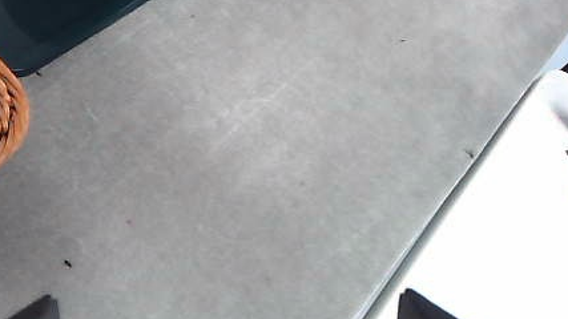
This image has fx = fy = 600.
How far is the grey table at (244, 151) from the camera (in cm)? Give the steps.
Actual size ≈ 25.3 cm
Edge pixels: (107, 29), (385, 276)
Size in pixels = √((385 - 107)² + (276 - 29)²) = 372 px
Depth = focal length × actual size / size in pixels = 600 × 25.3 / 372 = 40.8 cm
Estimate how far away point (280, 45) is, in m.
0.45
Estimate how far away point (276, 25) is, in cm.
46.0
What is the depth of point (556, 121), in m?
0.52
